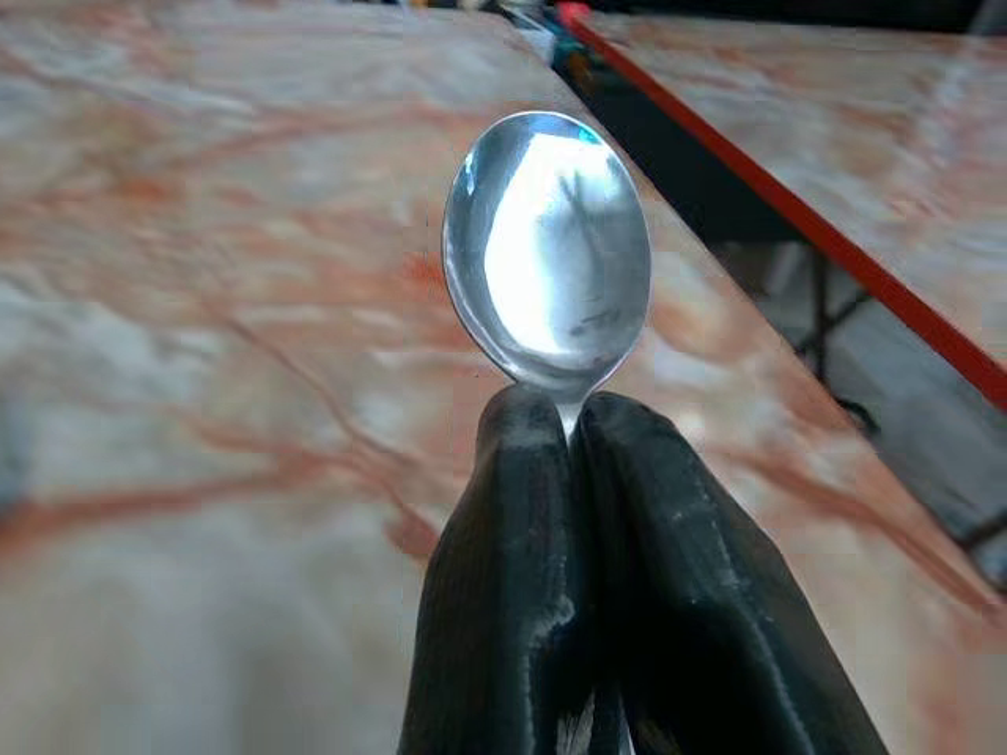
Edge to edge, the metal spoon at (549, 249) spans 4.5 centimetres.
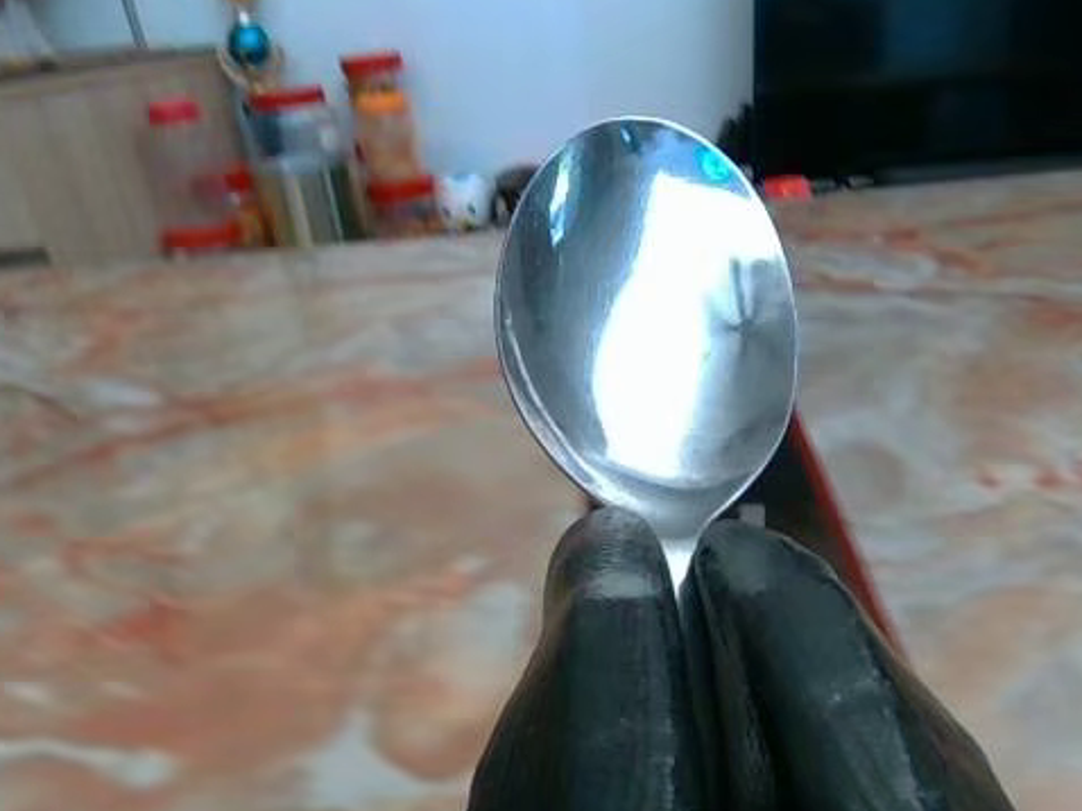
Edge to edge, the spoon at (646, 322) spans 4.6 centimetres.
